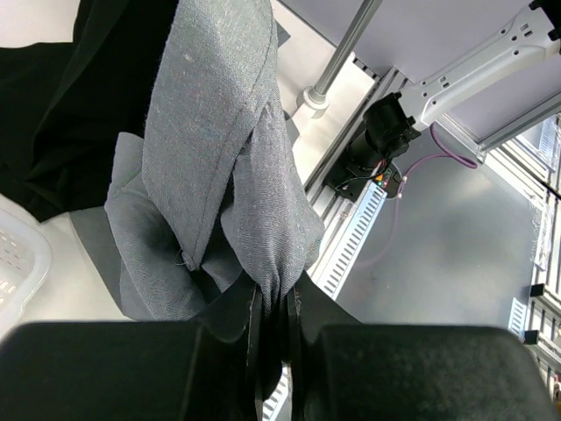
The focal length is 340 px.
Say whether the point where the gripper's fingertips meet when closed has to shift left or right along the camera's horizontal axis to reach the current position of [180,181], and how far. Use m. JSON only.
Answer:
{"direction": "left", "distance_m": 0.040}

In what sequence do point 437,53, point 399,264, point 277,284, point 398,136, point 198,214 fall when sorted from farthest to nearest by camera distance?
point 437,53 > point 399,264 > point 398,136 > point 198,214 > point 277,284

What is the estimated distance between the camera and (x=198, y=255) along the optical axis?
0.15 m

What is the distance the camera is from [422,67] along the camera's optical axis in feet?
2.59

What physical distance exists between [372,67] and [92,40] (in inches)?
26.31

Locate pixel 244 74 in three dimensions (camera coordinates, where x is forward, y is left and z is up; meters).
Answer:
(0.110, 0.012, 0.045)

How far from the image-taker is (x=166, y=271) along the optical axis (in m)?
0.16

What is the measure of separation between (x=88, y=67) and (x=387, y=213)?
1.710 feet

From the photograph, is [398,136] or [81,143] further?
[398,136]

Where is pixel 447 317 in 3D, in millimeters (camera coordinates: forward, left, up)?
(604, -295, -186)

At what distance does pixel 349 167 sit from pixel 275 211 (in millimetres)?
543

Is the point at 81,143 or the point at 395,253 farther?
the point at 395,253

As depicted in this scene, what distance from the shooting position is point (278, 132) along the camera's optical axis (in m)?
0.11

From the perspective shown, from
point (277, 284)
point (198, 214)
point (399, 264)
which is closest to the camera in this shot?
point (277, 284)

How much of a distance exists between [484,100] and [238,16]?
835 millimetres

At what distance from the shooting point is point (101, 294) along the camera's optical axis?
1.370ft

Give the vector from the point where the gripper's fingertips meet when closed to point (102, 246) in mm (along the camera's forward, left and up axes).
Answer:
(287, 228, -22)

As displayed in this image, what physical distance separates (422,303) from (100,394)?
0.64m

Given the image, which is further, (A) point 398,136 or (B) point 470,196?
(B) point 470,196

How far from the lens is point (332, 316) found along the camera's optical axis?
3.17 inches

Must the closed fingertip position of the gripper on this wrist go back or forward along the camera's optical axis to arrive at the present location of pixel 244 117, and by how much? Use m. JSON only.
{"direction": "back", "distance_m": 0.040}

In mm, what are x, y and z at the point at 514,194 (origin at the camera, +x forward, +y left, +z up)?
(816, -561, 47)

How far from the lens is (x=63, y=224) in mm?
430

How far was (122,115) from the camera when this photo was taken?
47.7 centimetres

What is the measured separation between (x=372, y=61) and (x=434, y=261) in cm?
51.1

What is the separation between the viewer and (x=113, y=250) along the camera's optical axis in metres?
0.44

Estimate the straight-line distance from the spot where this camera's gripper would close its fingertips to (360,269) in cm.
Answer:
45.2
